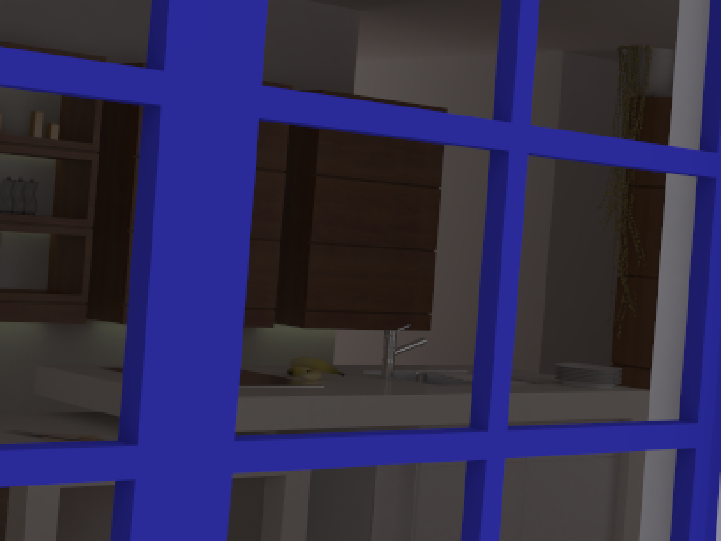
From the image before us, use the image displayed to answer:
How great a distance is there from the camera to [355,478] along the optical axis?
16.7 feet

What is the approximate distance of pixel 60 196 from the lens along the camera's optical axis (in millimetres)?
7090

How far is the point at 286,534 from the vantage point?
15.6 ft

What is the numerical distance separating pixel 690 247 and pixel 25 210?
203 inches

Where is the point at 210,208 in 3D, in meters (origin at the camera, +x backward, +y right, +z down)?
(-1.44, -0.14, -0.06)

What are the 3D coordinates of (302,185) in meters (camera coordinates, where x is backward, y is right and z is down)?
(-7.90, -0.30, -0.43)

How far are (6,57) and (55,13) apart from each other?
6.06 m

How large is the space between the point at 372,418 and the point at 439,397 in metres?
0.30

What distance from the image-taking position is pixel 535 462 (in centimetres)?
553

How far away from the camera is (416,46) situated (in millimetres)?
9901

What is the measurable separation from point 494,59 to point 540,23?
154 centimetres

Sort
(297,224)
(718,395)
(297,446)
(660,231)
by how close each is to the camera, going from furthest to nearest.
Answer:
(297,224) > (660,231) > (718,395) > (297,446)

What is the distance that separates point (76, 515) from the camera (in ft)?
15.8

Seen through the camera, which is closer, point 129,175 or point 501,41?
point 501,41

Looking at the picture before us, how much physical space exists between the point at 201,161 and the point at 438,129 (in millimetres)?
310

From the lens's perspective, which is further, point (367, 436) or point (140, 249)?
point (367, 436)

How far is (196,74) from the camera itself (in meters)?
1.42

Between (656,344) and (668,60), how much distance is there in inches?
201

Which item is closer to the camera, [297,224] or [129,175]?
[129,175]

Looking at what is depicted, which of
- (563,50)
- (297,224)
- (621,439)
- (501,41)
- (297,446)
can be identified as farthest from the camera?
(563,50)

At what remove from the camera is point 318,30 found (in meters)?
8.25

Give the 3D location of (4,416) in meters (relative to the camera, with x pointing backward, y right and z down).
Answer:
(-4.85, -1.11, 0.46)

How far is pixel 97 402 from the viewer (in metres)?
4.76
